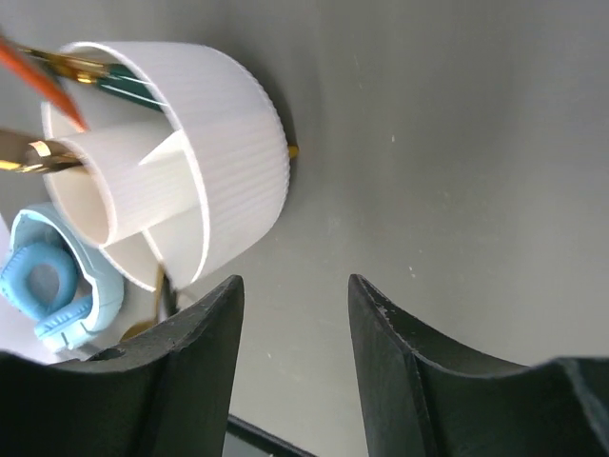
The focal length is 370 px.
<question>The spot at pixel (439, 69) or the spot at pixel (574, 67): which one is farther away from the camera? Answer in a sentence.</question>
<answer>Checking the spot at pixel (439, 69) against the spot at pixel (574, 67), the farther from the camera turns out to be the spot at pixel (439, 69).</answer>
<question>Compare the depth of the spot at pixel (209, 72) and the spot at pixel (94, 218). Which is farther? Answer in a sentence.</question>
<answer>Of the spot at pixel (209, 72) and the spot at pixel (94, 218), the one with the larger depth is the spot at pixel (94, 218).</answer>
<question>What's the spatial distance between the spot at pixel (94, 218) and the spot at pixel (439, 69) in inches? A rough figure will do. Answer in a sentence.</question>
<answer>Measured point to point, the spot at pixel (94, 218) and the spot at pixel (439, 69) are 8 inches apart.</answer>
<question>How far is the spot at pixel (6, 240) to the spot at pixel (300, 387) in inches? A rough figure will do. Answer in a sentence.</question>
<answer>The distance from the spot at pixel (6, 240) to the spot at pixel (300, 387) is 27 inches.</answer>
